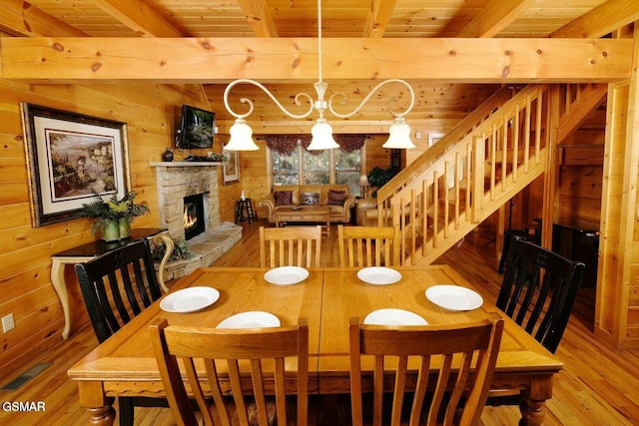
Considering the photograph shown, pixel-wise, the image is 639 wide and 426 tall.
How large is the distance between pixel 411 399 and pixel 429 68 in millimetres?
1981

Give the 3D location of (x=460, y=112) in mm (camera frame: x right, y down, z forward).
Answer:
(2532, -1807, 6426)

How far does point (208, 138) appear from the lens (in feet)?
18.6

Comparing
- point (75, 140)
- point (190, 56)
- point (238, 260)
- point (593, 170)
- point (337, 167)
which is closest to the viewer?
point (190, 56)

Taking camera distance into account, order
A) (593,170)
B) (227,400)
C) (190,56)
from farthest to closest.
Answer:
1. (593,170)
2. (190,56)
3. (227,400)

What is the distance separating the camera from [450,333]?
2.97ft

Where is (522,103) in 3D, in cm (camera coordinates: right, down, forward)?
(200, -108, 354)

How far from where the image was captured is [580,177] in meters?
3.96

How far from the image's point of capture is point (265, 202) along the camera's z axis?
7453mm

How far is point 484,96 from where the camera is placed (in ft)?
20.2

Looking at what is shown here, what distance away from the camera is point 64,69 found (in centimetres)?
230

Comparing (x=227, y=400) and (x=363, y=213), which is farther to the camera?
(x=363, y=213)

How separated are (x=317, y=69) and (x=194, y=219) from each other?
4021 mm

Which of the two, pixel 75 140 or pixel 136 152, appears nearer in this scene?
pixel 75 140

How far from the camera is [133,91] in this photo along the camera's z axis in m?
3.84

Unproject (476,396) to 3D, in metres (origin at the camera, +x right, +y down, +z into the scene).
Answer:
(0.44, 0.52, 1.01)

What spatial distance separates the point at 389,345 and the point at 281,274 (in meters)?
1.23

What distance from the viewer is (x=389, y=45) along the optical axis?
2.38 metres

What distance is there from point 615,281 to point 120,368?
3.19 metres

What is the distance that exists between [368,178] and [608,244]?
595 centimetres

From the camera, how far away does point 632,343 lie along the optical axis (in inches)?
101

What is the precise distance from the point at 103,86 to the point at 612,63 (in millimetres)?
4081

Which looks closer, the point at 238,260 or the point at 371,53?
the point at 371,53
